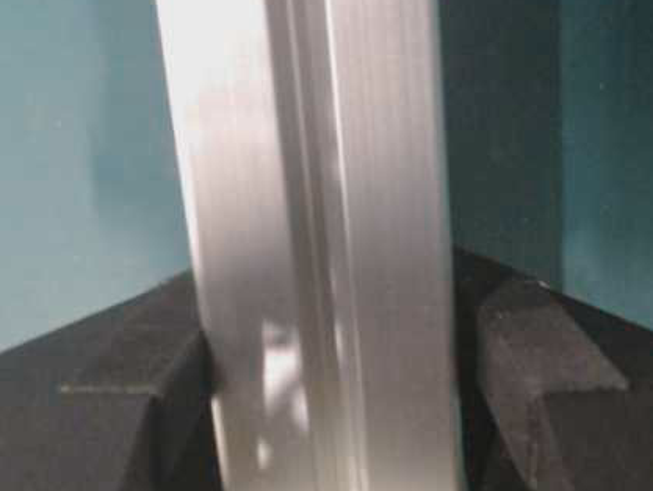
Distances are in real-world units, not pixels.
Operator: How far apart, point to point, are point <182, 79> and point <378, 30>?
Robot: approx. 21 mm
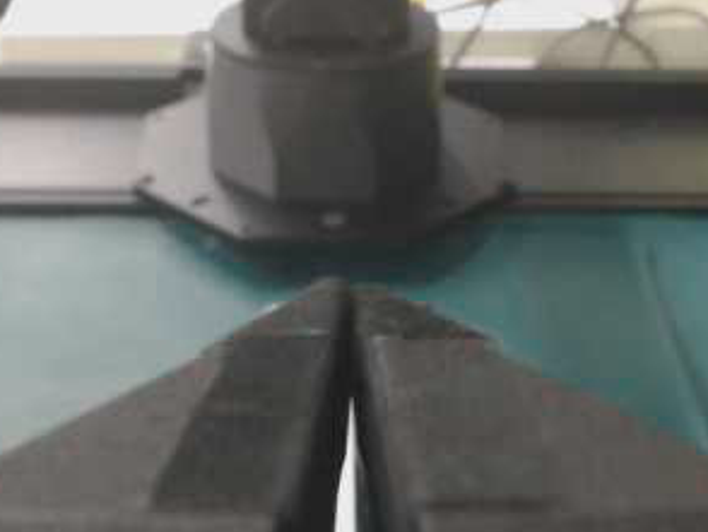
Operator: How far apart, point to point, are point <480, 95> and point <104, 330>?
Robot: approx. 284 mm
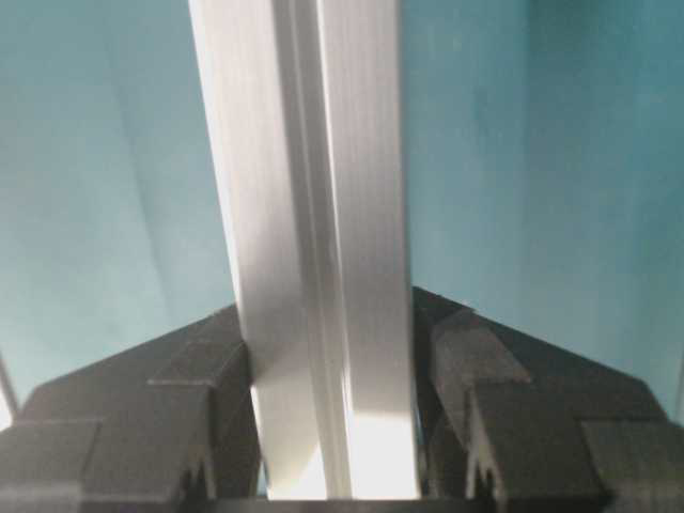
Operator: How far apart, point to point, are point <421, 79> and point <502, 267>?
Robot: approx. 124 mm
